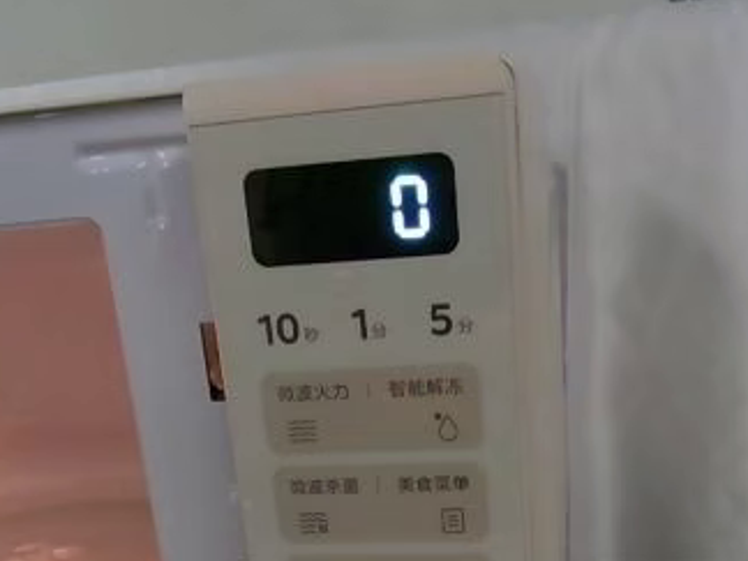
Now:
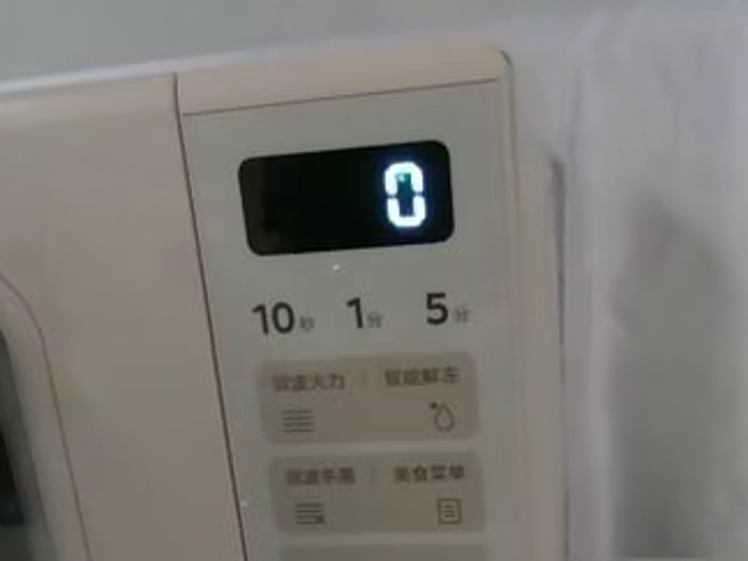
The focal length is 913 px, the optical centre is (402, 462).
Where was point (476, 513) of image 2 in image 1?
[480, 523]
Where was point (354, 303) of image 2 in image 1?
[358, 314]
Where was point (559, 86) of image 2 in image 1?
[562, 93]
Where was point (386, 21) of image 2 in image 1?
[389, 28]
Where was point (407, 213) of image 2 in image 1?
[412, 225]
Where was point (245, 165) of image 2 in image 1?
[250, 176]
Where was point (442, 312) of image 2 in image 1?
[445, 323]
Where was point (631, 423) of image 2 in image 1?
[633, 429]
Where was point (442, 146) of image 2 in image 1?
[447, 158]
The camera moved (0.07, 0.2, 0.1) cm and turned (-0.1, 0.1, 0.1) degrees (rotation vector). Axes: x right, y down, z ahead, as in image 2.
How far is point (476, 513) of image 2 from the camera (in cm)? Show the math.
Match in image 1: (480, 523)
Lens distortion: small
With the camera's turn undone = (480, 523) rotated by (0.1, -0.1, -0.1) degrees = (478, 521)
Shift in y = 521 - 513 = 8 px, too small to triangulate
Depth by eye: about 24.2 cm
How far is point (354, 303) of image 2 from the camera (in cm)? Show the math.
Match in image 1: (358, 314)
Lens distortion: small
With the camera's turn undone = (358, 314) rotated by (0.1, -0.1, -0.1) degrees = (356, 312)
Shift in y = 312 - 303 = 9 px, too small to triangulate
Depth by eye: about 22.8 cm
